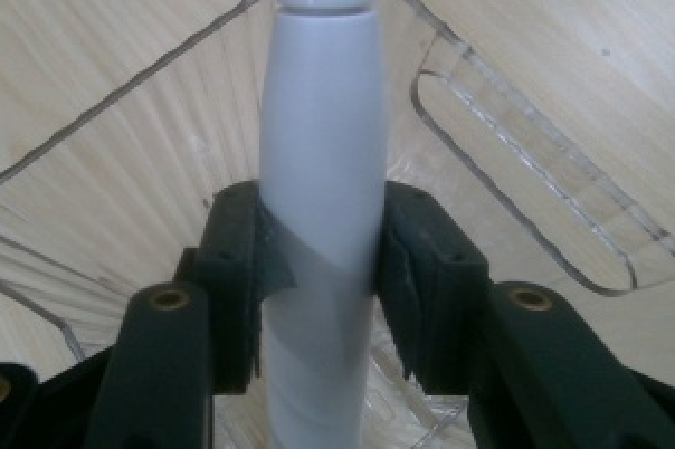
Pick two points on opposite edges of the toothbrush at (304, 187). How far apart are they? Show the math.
Physical size ≈ 2.2 cm
Edges: (260, 187), (383, 187)
Size in pixels = 383 - 260 = 123 px
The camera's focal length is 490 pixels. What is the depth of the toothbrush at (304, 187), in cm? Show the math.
Distance from the camera = focal length * physical size / size in pixels = 490 * 2.2 / 123 = 8.8 cm
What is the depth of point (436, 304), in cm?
7.3
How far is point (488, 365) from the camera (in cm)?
6.9
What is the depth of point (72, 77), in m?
0.22
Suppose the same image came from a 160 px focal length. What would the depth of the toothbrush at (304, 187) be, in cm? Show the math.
Distance from the camera = focal length * physical size / size in pixels = 160 * 2.2 / 123 = 2.9 cm
